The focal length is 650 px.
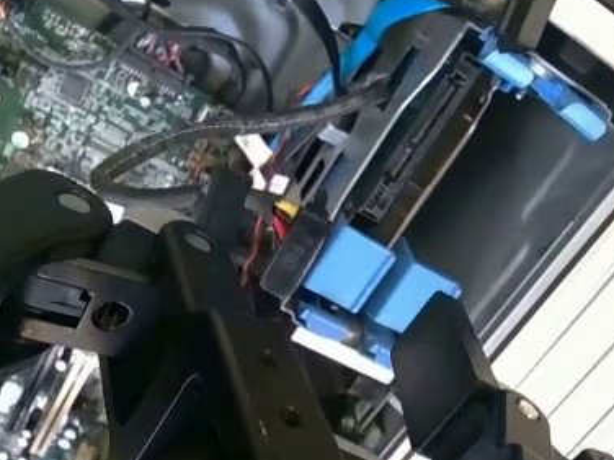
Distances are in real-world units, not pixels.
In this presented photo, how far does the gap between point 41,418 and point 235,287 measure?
33.4 centimetres

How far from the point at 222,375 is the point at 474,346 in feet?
0.231

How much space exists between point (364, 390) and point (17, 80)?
22.2cm

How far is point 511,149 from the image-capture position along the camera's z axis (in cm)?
27.9

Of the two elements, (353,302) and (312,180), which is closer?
(353,302)

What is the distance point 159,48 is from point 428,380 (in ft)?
0.763

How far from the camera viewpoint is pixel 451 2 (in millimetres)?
158

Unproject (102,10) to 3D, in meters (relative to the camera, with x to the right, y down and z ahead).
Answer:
(-0.098, -0.105, 0.319)

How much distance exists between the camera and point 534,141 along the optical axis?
0.268 meters

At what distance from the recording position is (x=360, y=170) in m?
0.220

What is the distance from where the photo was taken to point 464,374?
129 mm

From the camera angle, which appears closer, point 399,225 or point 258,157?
point 399,225

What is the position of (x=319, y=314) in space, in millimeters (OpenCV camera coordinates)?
(4, 29, 225)

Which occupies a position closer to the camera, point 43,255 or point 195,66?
point 43,255

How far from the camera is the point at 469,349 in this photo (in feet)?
0.438

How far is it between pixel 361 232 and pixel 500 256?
63 mm

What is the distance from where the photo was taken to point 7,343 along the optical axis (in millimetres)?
95

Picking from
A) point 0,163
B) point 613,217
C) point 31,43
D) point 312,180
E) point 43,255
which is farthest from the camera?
point 0,163

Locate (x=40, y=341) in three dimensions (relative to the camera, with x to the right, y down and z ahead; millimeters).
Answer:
(-41, 17, 98)

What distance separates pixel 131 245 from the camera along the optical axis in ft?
0.360

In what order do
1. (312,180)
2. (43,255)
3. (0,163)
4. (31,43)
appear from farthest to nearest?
(0,163)
(31,43)
(312,180)
(43,255)

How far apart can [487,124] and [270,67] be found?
0.369 ft

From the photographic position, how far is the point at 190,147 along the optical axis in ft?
1.114
